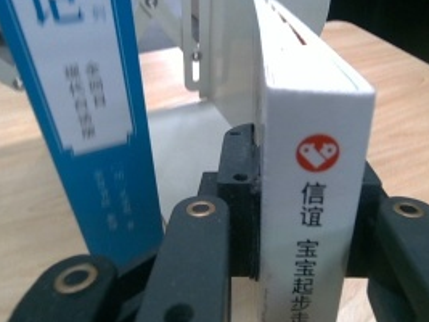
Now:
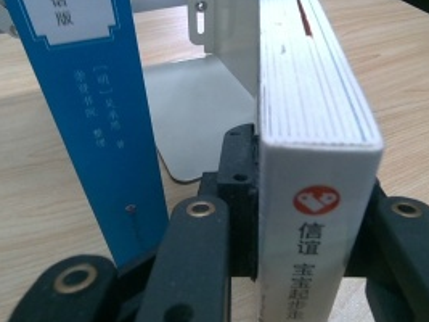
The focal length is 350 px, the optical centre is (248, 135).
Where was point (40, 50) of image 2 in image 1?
[65, 159]
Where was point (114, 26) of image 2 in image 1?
[132, 134]
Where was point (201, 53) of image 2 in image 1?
[196, 98]
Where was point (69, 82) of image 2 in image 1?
[89, 181]
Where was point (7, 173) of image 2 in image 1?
[7, 228]
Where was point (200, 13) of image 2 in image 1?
[195, 63]
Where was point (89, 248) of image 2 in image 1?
hidden
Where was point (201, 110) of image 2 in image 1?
[197, 159]
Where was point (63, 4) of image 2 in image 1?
[88, 122]
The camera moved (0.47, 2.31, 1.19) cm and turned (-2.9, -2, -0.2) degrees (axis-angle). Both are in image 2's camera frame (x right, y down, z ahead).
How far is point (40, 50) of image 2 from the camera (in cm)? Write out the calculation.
In image 1: (65, 159)
Lens distortion: small
Without the rotation = (65, 159) rotated by (2.9, 2, 0.2) degrees = (81, 140)
Parallax in y = 140 - 50 = 90 px
Pixels from centre = 140 - 135 = 5 px
Depth = (focal length * move down - pixels from centre * move ahead) / parallax = (350 * 2.31 - 5 * 1.19) / 90 = (808.5 - 5.95) / 90 = 802.55 / 90 = 8.9 cm
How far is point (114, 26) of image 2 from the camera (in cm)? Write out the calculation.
In image 1: (132, 134)
Lens distortion: small
Without the rotation = (132, 134) rotated by (2.9, 2, 0.2) degrees = (145, 116)
Parallax in y = 116 - 26 = 90 px
Pixels from centre = 116 - 135 = -19 px
Depth = (focal length * move down - pixels from centre * move ahead) / parallax = (350 * 2.31 - (-19) * 1.19) / 90 = (808.5 - (-22.61)) / 90 = 831.11 / 90 = 9.2 cm
